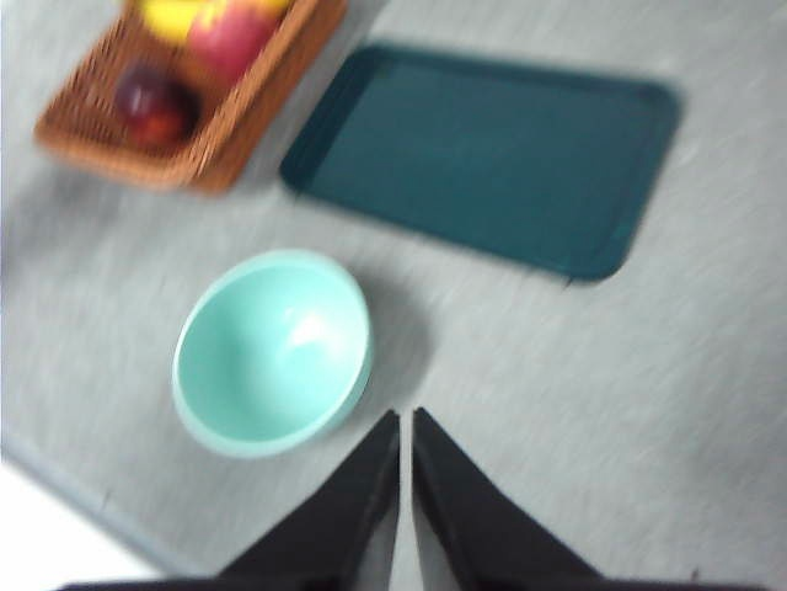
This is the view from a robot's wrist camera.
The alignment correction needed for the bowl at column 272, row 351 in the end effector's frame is 9.0 centimeters to the left and 10.1 centimeters down.
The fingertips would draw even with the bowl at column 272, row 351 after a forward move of 23.4 centimeters.
